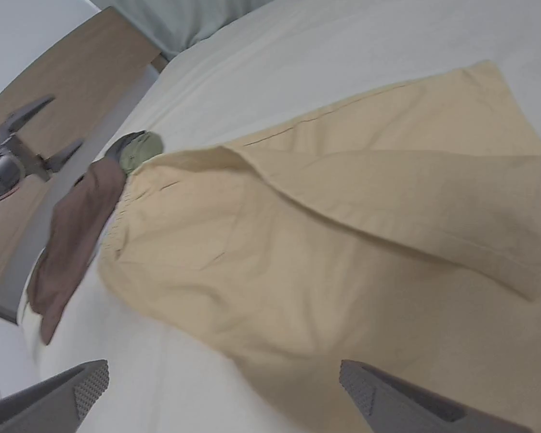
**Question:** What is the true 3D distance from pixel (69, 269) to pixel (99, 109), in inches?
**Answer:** 33.9 inches

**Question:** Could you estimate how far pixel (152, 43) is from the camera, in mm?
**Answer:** 1126 millimetres

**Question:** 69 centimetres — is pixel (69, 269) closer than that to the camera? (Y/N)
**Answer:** Y

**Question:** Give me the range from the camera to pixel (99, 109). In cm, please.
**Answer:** 89.3 centimetres

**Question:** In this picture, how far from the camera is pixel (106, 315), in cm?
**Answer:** 27.7 centimetres

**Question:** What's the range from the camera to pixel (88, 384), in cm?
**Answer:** 5.9 centimetres

